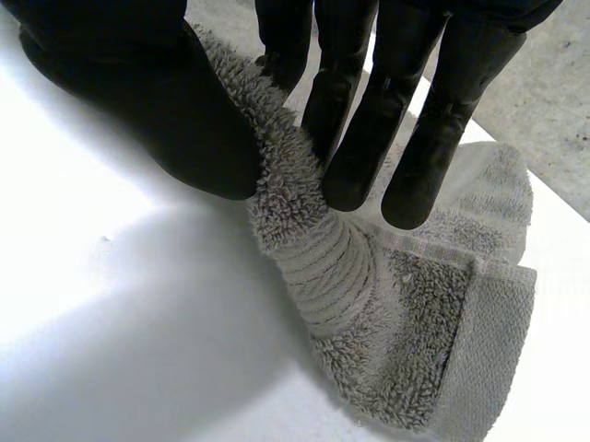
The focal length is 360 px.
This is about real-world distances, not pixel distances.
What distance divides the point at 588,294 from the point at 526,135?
28.0cm

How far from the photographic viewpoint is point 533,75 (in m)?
0.540

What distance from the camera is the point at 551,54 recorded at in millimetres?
521

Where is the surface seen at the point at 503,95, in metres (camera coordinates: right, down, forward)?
(0.336, -0.195, 0.571)

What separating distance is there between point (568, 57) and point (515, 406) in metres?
0.498

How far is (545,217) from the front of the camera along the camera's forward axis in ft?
1.503

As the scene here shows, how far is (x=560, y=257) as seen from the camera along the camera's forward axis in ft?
1.344

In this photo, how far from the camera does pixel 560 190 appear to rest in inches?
21.40

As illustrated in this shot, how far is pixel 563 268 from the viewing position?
1.302 feet

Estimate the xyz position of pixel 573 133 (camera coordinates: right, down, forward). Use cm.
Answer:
(40.9, -12.2, 52.1)

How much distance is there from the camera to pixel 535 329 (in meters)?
0.318

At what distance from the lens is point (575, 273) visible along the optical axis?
1.314ft

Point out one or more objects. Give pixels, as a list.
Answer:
- towel [415, 322]

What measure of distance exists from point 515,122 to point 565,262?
0.262 m
